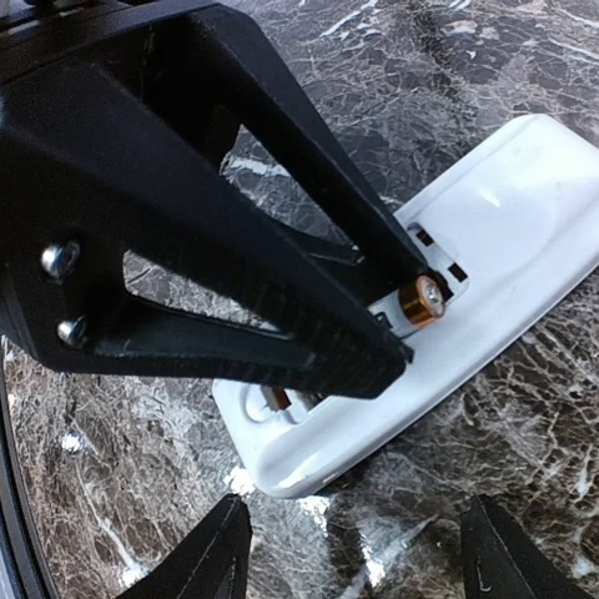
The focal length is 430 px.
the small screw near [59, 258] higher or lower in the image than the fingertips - Higher.
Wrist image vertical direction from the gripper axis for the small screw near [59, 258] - Up.
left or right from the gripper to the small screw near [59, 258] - Left.
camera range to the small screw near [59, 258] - 0.06 meters.
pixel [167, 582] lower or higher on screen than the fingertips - Lower.
